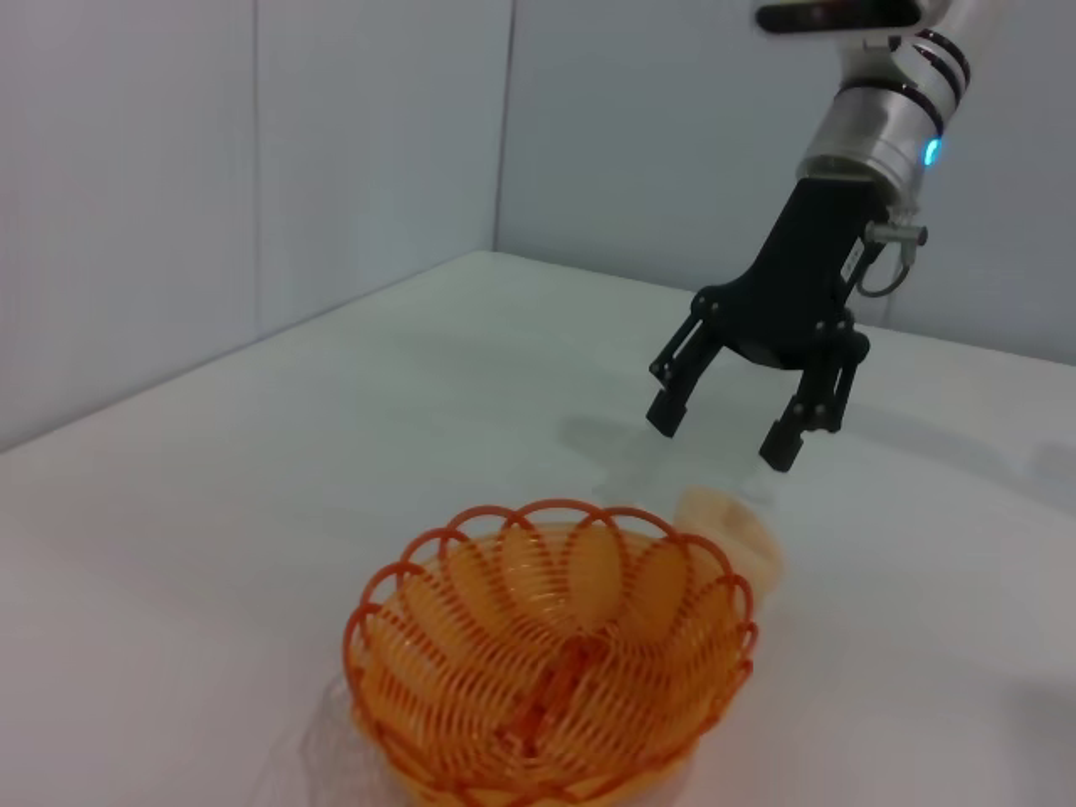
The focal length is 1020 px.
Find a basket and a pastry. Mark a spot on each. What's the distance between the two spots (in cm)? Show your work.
Basket: at (382, 675), depth ≈ 33.3 cm
Pastry: at (735, 530), depth ≈ 44.4 cm
Difference across the image ≈ 14.1 cm
Depth difference = 44.4 − 33.3 = 11.1 cm
Distance = √(difference across the image² + depth difference²) = √(14.1² + 11.1²) = 17.9 cm
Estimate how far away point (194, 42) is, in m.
0.550
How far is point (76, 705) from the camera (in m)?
0.344
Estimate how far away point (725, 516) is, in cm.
45.0
